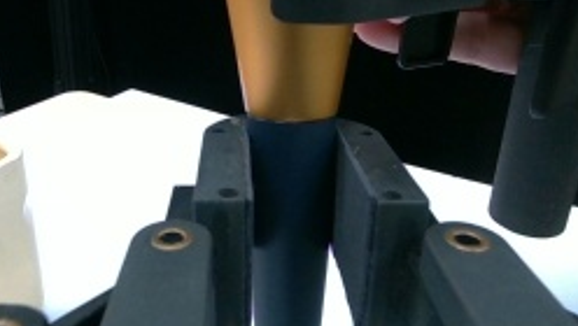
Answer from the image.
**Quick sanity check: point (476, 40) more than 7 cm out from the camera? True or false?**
true

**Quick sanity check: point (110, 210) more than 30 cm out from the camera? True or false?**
true

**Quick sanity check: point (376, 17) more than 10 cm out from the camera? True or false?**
false

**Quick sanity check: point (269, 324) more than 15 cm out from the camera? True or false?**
false

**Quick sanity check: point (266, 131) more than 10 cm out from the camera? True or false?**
false

